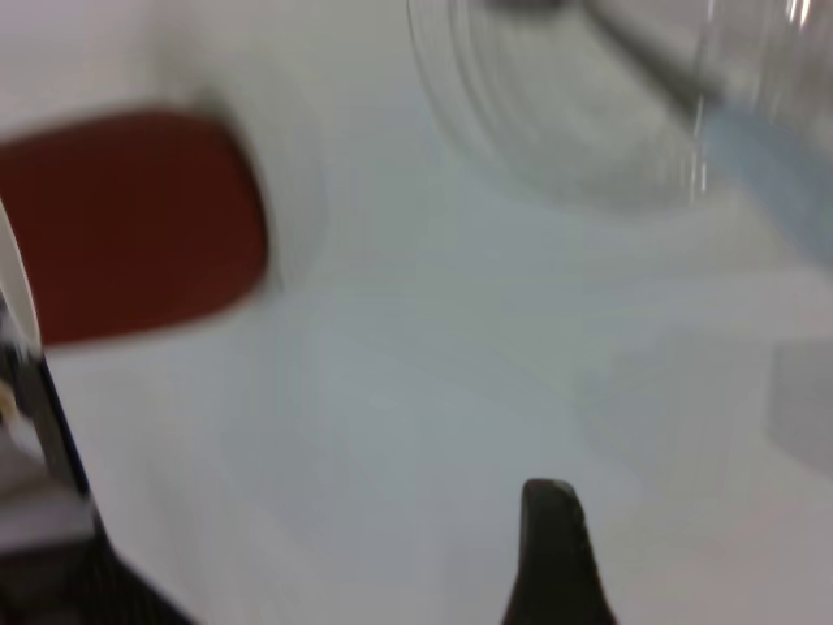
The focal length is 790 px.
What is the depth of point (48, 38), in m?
0.487
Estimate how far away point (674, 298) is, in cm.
16.7
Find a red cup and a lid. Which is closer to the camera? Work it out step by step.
Red cup: pixel (130, 222), depth ≈ 27.8 cm
Lid: pixel (559, 117), depth ≈ 17.7 cm
Depths: 17.7 < 27.8
Answer: lid
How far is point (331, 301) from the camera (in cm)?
29.3
